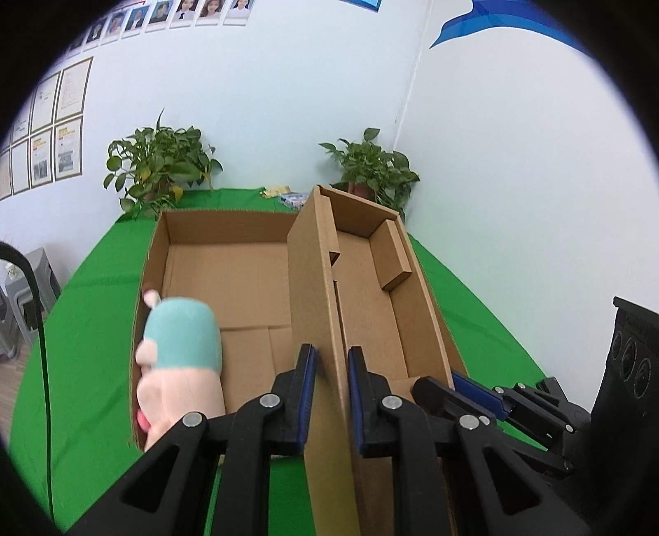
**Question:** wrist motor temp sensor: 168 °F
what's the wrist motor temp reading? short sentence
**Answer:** The wrist motor temp reads 168 °F.

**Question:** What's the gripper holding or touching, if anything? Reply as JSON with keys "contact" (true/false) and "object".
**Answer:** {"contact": true, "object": "side wall of a brown cardboard box"}

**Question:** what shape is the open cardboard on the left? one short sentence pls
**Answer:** It's rectangular, like a shallow open tray.

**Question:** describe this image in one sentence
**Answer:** A black two-jaw gripper is at the wall of an open cardboard box on a green-covered table, next to another open box with a pink and teal plush toy, with two leafy plants behind.

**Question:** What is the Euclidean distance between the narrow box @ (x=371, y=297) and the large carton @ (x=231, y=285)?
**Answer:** about 26.6 cm

